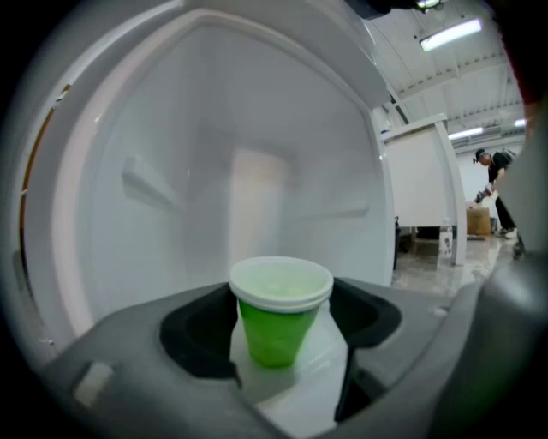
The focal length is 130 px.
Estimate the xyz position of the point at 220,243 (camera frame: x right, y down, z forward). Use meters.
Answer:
(-0.084, 0.039, 0.176)

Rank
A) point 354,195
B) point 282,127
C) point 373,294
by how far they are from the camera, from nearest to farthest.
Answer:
point 373,294
point 354,195
point 282,127

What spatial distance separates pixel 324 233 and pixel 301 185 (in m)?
0.101

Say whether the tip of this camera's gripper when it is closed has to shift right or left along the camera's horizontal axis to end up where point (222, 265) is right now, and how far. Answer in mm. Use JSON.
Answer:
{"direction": "left", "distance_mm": 90}

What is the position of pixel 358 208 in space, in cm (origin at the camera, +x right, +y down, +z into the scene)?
(10.6, -1.0, 15.6)

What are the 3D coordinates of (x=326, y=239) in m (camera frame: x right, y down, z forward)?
(0.076, 0.037, 0.195)

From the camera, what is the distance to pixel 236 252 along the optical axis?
0.188 m

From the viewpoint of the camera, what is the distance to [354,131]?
0.503 feet

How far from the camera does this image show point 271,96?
5.46 inches

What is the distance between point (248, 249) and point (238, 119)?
21.0cm

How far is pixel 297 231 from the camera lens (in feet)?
0.796

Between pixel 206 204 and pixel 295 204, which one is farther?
pixel 295 204

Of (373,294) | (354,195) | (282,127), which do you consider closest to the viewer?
(373,294)

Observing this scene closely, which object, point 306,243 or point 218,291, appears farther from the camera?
point 306,243

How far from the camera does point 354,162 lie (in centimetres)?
15.8

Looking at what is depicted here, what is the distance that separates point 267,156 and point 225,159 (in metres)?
0.078

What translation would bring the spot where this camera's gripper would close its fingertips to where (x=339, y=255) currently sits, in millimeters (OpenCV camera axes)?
(81, 5, 65)

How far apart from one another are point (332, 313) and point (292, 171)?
0.237 meters

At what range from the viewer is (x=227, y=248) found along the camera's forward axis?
0.592 feet

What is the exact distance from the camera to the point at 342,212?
0.175 metres

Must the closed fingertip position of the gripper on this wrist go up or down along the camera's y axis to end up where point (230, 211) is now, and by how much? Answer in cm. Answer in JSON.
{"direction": "up", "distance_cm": 6.1}

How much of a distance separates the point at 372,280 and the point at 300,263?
104 millimetres

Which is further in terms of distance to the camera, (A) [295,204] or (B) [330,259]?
(A) [295,204]

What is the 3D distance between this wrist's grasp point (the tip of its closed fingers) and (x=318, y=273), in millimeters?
28

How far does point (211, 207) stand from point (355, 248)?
0.208 meters

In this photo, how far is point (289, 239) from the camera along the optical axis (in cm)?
23.7

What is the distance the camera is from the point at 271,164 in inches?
9.10
